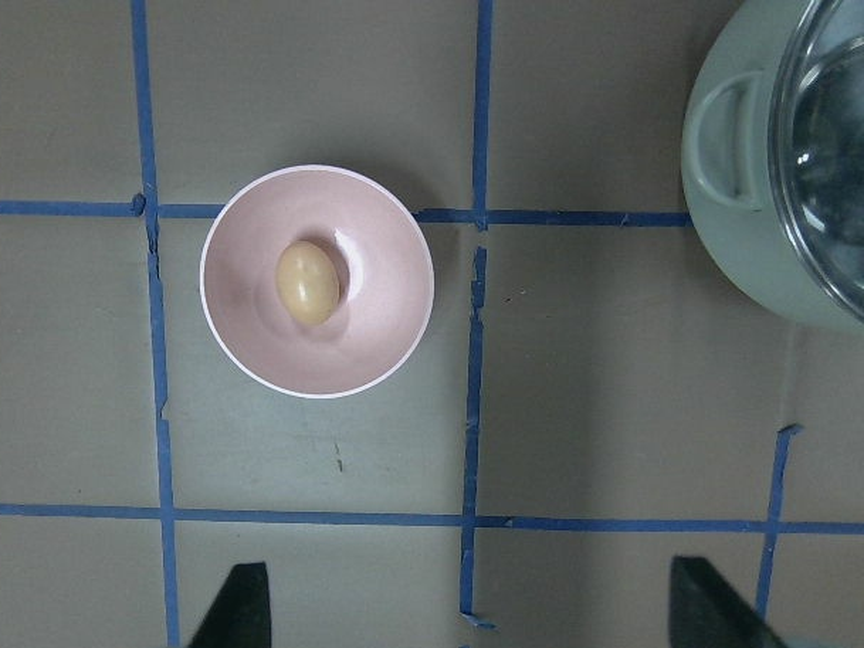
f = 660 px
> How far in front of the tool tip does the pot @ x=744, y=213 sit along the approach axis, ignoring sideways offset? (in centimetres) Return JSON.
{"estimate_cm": 22.0}
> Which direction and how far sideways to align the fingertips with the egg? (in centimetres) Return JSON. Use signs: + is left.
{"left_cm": 8.5}
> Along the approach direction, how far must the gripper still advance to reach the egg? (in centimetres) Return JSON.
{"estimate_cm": 29.0}
